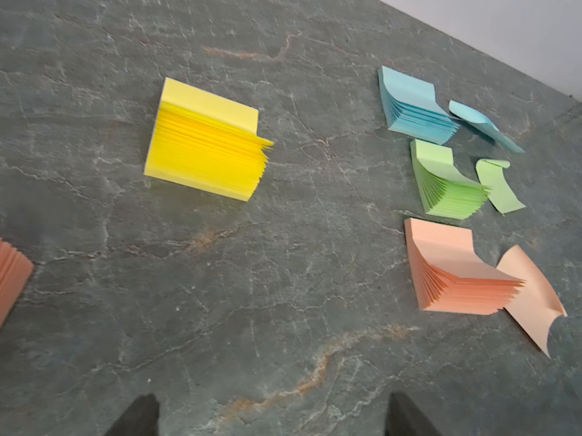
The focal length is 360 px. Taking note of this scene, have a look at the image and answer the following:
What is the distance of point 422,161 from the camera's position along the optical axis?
375mm

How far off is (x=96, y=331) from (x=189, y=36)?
0.773 ft

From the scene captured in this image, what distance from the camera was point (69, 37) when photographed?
0.253 m

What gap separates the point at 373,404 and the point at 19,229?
0.805 ft

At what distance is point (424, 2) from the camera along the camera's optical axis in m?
0.513

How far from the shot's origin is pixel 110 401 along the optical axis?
0.186m

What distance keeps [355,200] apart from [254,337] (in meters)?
0.148

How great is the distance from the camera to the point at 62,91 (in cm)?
23.5

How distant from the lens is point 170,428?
0.195m

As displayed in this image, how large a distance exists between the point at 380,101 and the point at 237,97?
0.171m

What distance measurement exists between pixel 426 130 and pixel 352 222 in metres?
0.153

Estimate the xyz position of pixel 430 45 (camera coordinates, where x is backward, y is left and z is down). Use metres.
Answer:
(-0.505, -0.186, -0.219)

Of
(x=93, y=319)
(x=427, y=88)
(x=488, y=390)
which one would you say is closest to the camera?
(x=93, y=319)

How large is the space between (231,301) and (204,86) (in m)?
0.165

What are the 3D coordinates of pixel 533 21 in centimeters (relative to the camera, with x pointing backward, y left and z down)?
(-55.7, -35.2, -27.0)

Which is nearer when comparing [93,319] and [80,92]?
[93,319]

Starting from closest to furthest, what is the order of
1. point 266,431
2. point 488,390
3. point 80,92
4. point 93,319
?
point 93,319 → point 266,431 → point 80,92 → point 488,390

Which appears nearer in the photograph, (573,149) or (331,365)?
(331,365)

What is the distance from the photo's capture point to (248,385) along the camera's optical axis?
8.78 inches

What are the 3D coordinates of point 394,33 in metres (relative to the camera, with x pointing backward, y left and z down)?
(-0.475, -0.130, -0.222)

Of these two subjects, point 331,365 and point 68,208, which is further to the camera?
point 331,365

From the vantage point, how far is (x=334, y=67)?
38.6 centimetres

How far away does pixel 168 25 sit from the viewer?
11.86 inches
